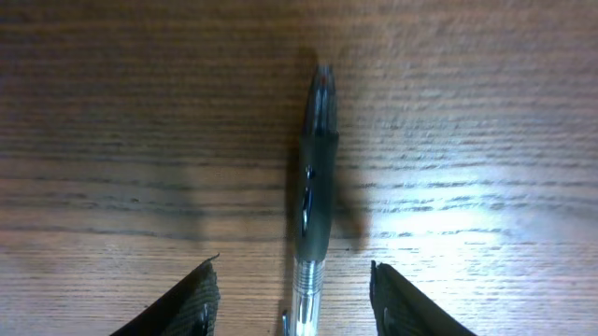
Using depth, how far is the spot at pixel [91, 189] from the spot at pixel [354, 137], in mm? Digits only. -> 88
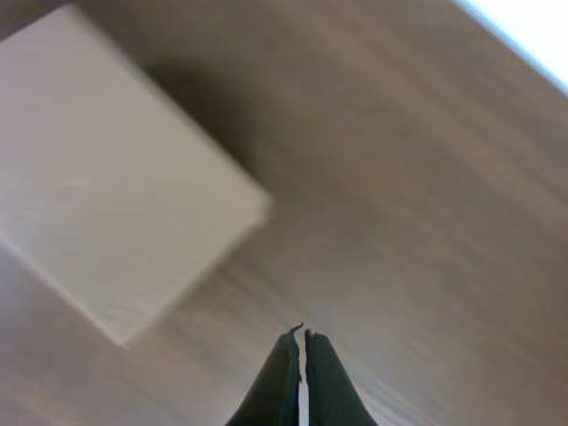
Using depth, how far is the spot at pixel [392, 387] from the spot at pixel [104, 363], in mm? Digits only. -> 281
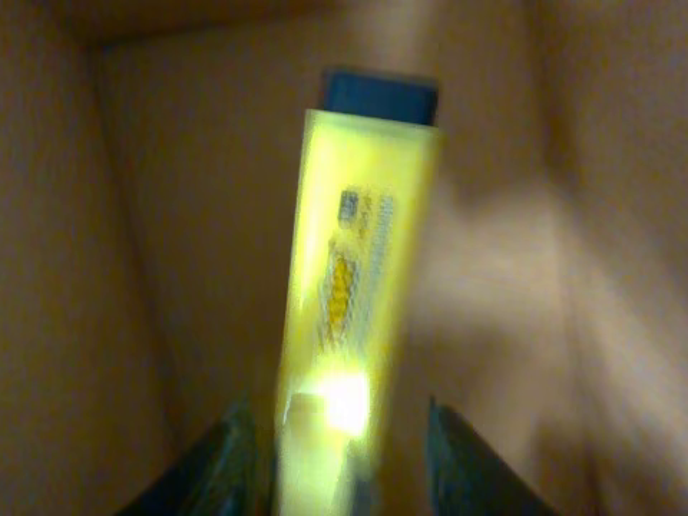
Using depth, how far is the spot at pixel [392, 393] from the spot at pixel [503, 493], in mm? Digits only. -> 93
